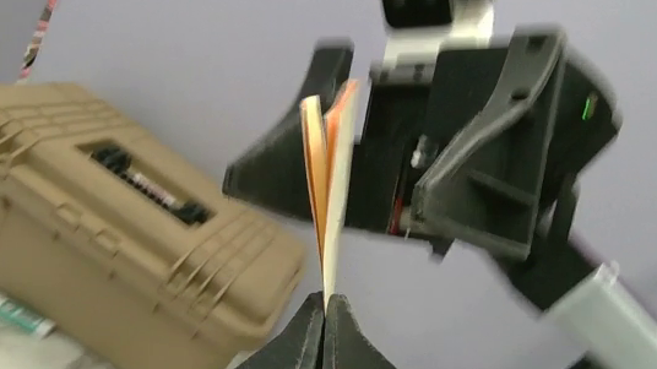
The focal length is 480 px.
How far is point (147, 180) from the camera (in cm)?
62.5
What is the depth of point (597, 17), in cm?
59.9
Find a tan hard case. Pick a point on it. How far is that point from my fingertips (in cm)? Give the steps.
Where the fingertips would meet: at (327, 304), depth ~ 14.9 cm
Tan hard case: at (158, 293), depth ~ 52.4 cm
Ahead = object depth - fingertip depth = 52.4 - 14.9 = 37.5 cm
Right of the fingertips ~ -20.2 cm
Down from the fingertips ~ 3.6 cm
Total distance = sqrt(ahead**2 + right**2 + down**2) = sqrt(37.5**2 + (-20.2)**2 + 3.6**2) = 42.7 cm
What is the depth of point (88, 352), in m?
0.61
